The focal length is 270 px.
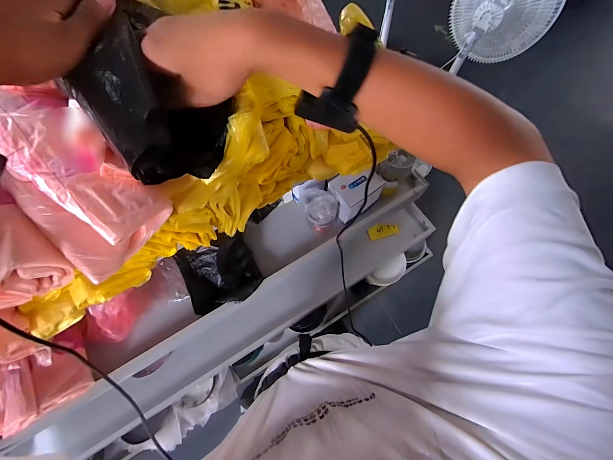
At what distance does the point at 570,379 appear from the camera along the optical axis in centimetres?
16.4

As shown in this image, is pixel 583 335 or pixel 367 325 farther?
pixel 367 325

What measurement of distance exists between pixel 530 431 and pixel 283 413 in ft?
0.82

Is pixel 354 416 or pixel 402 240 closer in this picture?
pixel 354 416

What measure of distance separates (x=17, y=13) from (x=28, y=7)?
0.034 ft

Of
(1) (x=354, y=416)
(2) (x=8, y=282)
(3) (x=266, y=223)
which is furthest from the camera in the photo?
(3) (x=266, y=223)

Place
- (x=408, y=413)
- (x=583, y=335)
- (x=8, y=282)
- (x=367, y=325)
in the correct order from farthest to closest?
(x=367, y=325) > (x=8, y=282) > (x=408, y=413) > (x=583, y=335)

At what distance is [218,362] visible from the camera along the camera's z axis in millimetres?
1267

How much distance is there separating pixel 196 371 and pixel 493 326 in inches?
52.91

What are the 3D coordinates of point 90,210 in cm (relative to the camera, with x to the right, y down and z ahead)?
(-23.0, -2.1, 28.5)

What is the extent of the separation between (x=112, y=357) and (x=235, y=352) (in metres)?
0.72

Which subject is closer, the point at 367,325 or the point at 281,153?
the point at 281,153

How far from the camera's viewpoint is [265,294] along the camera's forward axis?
127.6 cm

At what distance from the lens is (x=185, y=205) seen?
343 millimetres

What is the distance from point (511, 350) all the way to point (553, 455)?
0.196 ft

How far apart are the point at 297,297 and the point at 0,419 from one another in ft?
3.04

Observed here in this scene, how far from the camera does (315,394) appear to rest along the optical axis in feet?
1.10

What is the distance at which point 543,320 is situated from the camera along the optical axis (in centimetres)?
18.0

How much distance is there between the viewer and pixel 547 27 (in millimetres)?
1190

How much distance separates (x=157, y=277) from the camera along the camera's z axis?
0.71m

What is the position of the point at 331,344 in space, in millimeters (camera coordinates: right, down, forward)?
(53, 246, 573)

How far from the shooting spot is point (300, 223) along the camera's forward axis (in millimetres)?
772

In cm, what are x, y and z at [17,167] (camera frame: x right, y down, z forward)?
(-30.9, -6.7, 28.5)
